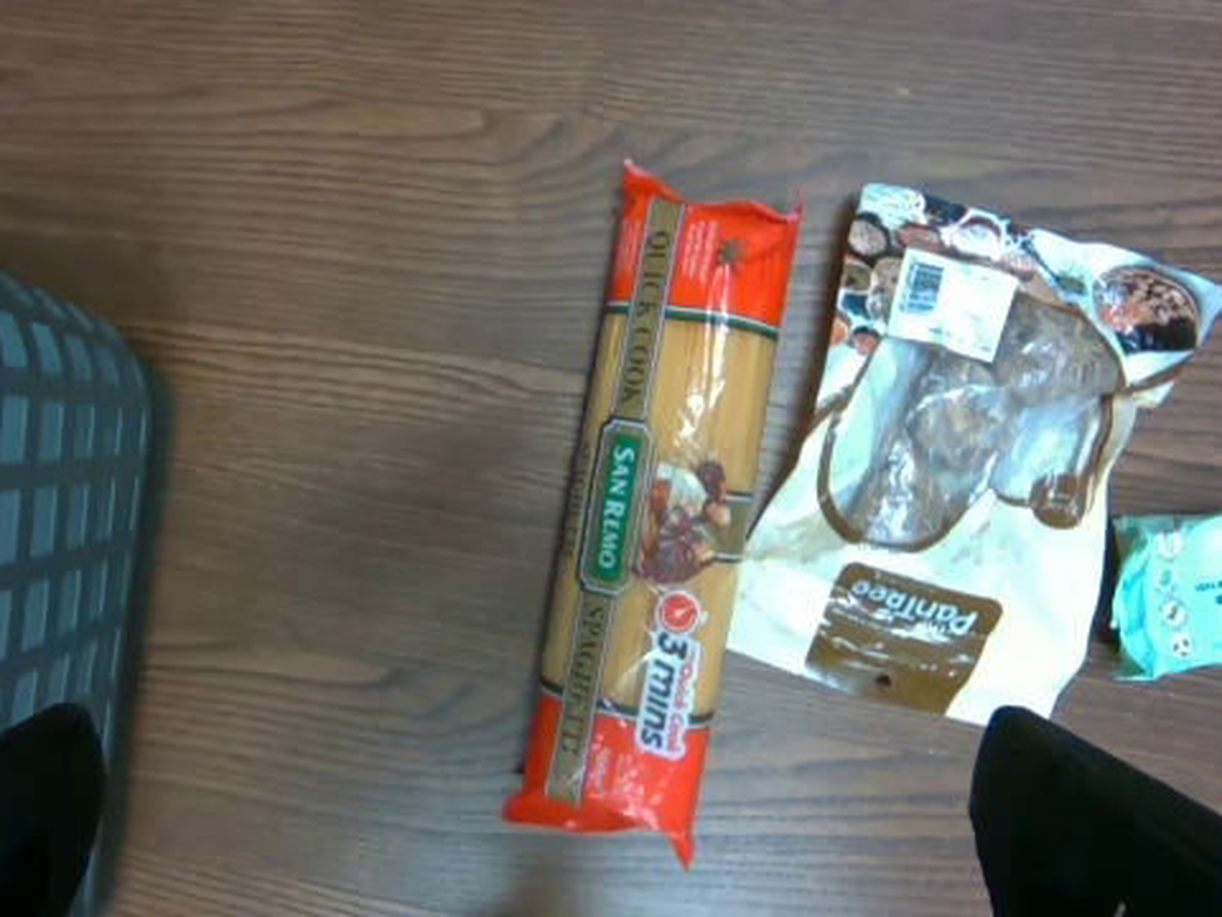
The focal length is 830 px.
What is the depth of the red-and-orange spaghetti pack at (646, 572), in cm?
37.3
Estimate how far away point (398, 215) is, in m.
0.417
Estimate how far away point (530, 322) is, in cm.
41.1
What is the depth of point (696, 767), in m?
0.379
